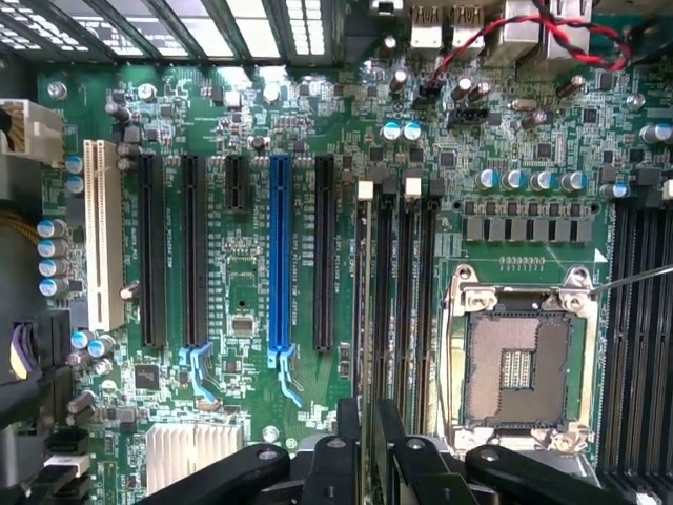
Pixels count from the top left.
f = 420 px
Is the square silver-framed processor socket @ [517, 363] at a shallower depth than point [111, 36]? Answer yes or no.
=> No
